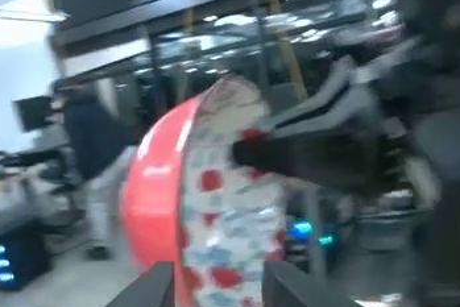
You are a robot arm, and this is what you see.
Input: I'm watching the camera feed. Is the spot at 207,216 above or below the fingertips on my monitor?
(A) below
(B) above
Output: (B) above
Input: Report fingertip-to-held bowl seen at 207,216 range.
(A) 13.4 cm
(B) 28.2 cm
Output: (A) 13.4 cm
